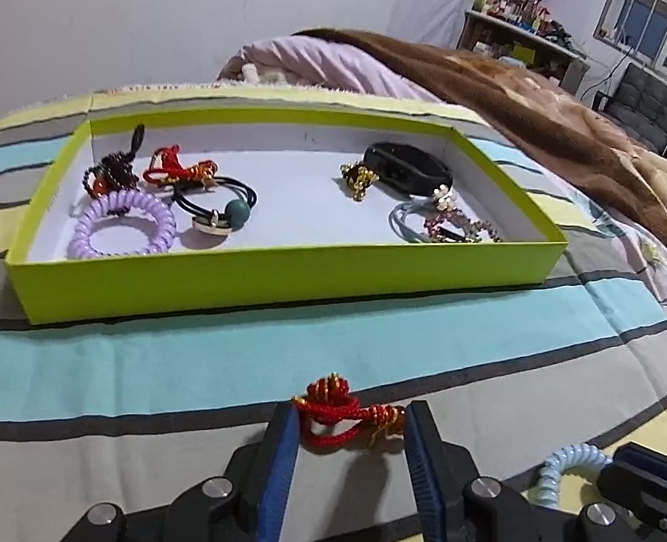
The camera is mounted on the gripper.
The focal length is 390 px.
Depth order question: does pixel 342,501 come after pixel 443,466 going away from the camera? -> Yep
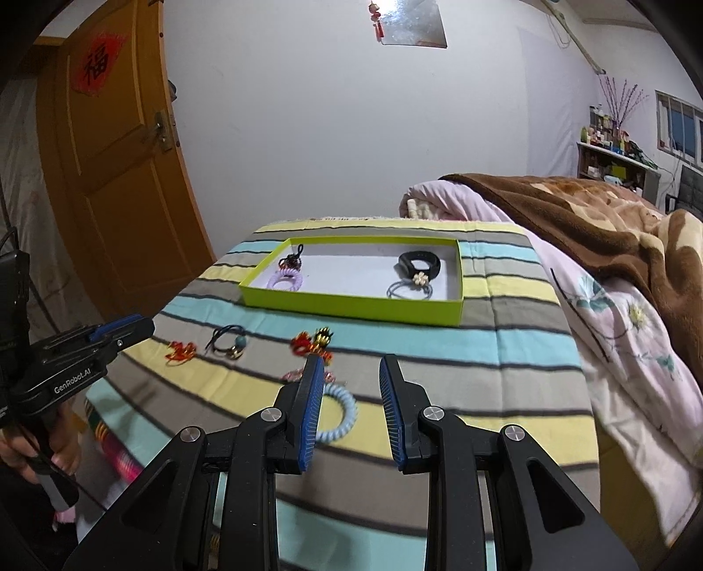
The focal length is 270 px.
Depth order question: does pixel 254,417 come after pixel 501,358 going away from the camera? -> Nope
